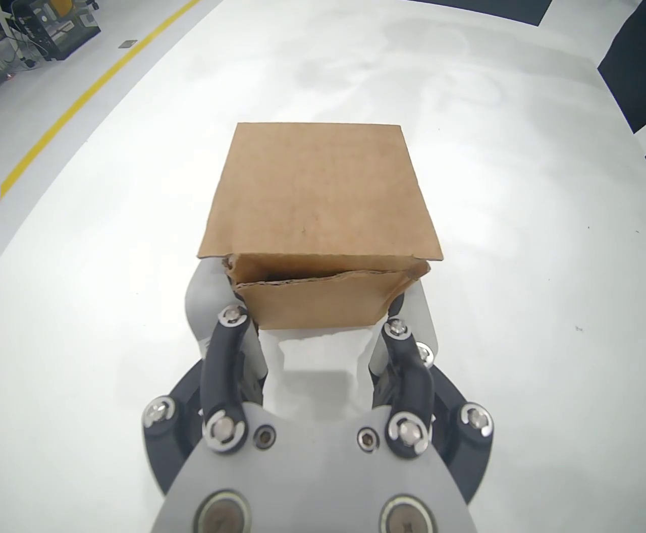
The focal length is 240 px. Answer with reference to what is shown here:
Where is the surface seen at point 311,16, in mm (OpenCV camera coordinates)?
(-6, -374, 334)

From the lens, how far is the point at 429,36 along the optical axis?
1.007 ft

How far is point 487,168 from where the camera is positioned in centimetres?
21.3

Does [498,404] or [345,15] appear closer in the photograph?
[498,404]

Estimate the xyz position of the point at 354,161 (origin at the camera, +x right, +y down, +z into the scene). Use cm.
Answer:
(1.8, -4.8, 10.6)

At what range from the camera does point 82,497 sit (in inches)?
4.87

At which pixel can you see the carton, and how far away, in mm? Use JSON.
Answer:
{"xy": [318, 201], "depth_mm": 93}

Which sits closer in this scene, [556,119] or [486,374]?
[486,374]

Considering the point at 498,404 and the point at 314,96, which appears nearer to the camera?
the point at 498,404

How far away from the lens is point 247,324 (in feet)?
0.280

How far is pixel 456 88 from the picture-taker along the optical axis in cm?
26.0

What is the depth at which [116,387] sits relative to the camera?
0.489 ft

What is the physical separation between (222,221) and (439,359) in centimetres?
15.1

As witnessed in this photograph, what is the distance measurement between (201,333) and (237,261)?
0.031 metres

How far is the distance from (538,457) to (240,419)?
18.0cm

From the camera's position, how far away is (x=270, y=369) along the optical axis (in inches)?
6.00

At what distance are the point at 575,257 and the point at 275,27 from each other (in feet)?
1.472

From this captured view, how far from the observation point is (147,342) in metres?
0.160
